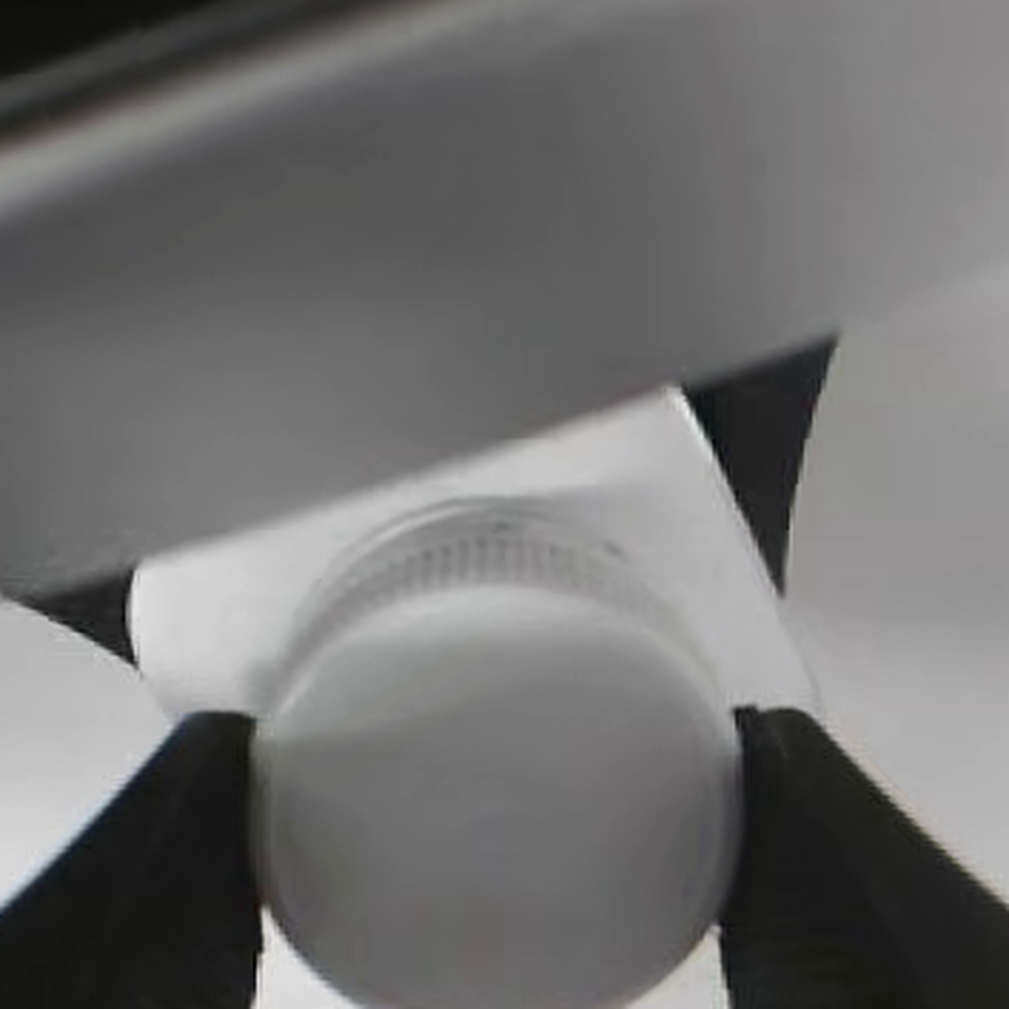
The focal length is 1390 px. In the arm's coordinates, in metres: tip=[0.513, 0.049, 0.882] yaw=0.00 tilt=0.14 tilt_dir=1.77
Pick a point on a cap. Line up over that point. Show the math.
Cap: at (491, 819)
Going straight down, the gripper lands at: (497, 817)
Error right in the picture ≈ 0.000 m
Error up in the picture ≈ 0.006 m
Picture right, in the arm's axes = (cos(yaw), sin(yaw)) = (cos(0.00), sin(0.00)) = (1.000, 0.000)
Picture up, in the arm's axes = (-sin(yaw), cos(yaw)) = (0.000, 1.000)
Move = error right × picture right + error up × picture up = 0.000 × (1.000, 0.000) + 0.006 × (0.000, 1.000) = (0.000, 0.006) m
Goal = tip + move = (0.513, 0.049) + (0.000, 0.006) = (0.513, 0.055) m
Length of the move = √(0.000² + 0.006²) = 0.006 m
Lined up before moving (within 0.02 m)? 0.006 < 0.02, so yes
